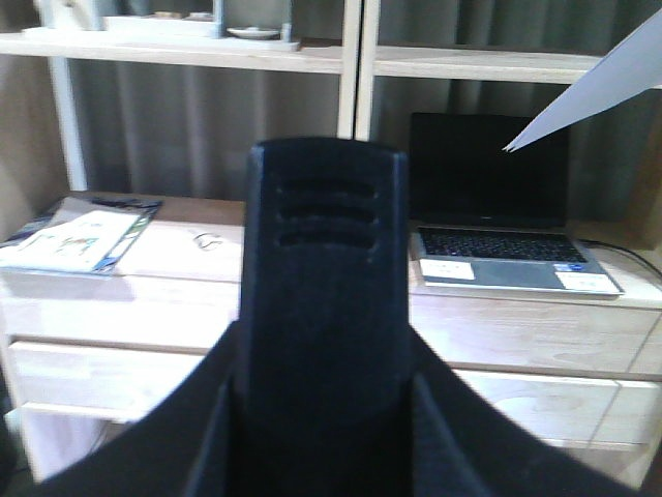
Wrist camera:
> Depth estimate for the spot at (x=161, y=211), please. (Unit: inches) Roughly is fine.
39
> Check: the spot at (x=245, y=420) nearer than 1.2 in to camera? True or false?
False
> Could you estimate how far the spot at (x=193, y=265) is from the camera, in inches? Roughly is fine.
32
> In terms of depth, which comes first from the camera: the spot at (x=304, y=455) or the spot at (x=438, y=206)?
spot at (x=304, y=455)
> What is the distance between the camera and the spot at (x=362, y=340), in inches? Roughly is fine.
3
